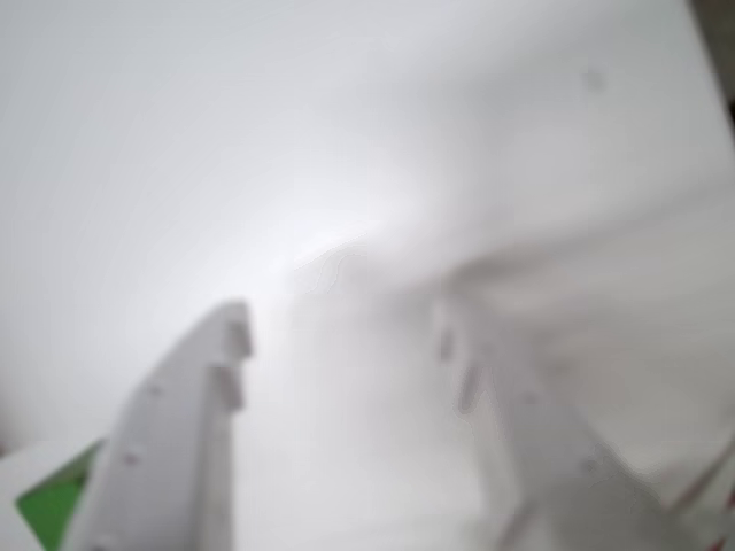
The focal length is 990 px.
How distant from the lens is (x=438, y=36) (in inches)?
8.61

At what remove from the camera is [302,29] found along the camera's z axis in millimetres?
224

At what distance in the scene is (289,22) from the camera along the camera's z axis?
22.5 cm

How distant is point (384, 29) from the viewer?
22.1cm

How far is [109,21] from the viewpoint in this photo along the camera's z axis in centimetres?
23.3
